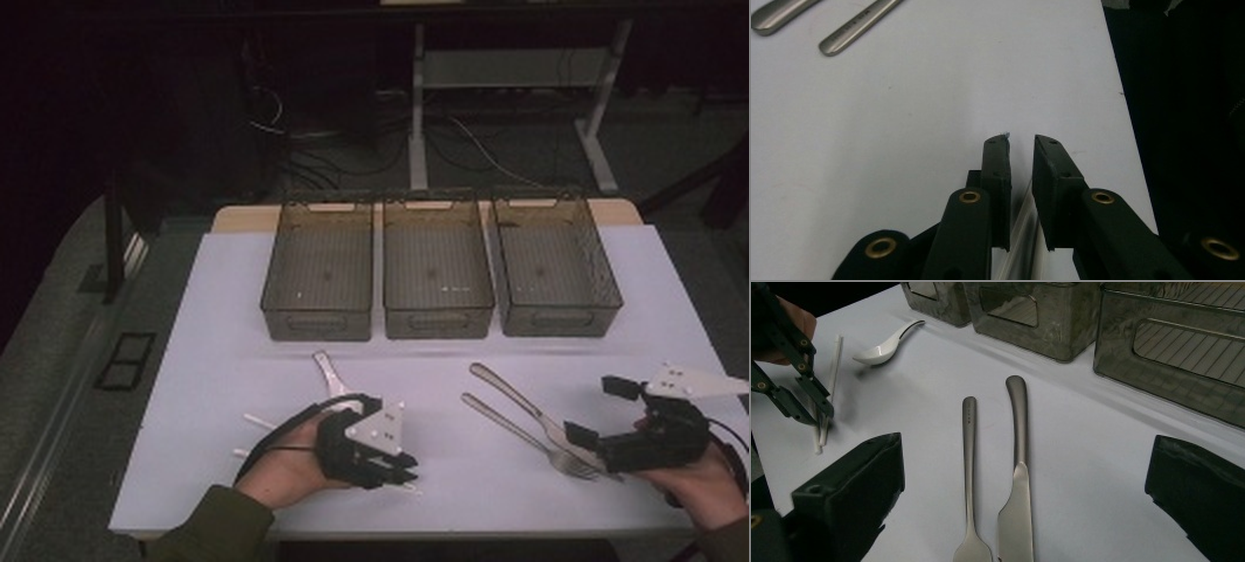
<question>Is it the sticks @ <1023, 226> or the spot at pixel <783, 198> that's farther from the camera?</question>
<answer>spot at pixel <783, 198></answer>
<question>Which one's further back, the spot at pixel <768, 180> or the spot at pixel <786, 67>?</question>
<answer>spot at pixel <786, 67></answer>
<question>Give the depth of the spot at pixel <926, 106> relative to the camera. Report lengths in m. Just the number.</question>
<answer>0.139</answer>
